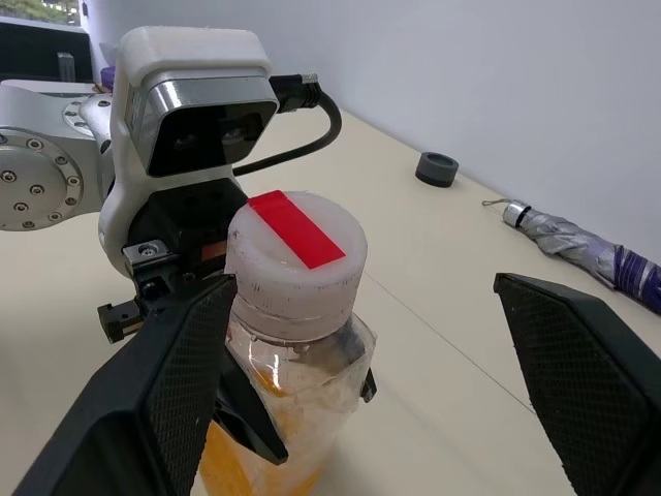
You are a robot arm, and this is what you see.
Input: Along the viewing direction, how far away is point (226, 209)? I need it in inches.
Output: 6.5
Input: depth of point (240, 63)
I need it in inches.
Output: 5.1
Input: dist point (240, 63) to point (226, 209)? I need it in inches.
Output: 2.3
